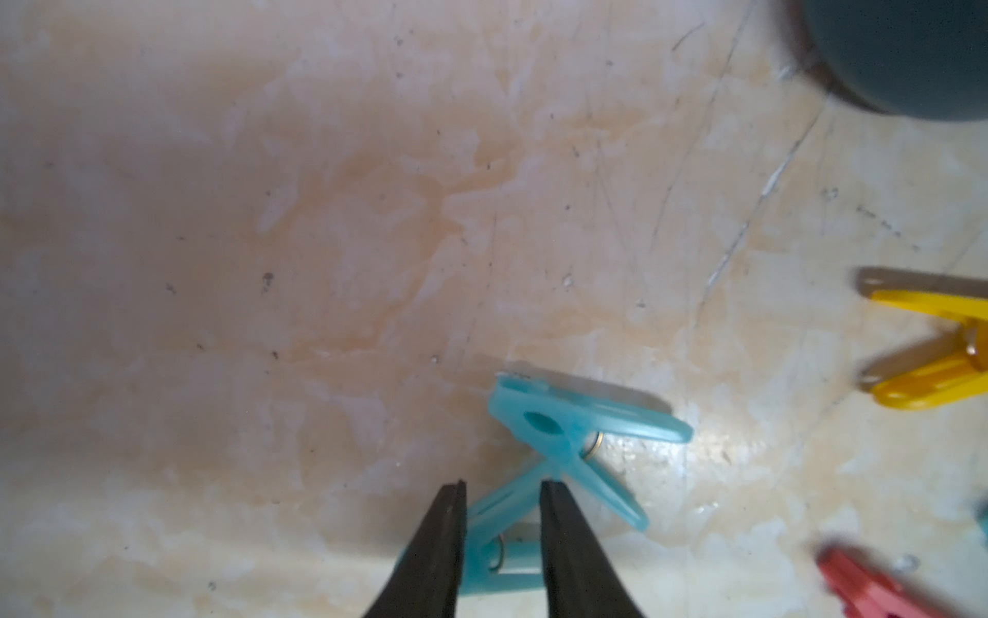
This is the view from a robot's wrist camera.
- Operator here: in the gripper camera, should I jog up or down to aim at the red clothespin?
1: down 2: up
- 1
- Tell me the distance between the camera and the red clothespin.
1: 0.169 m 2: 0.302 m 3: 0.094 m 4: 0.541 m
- 3
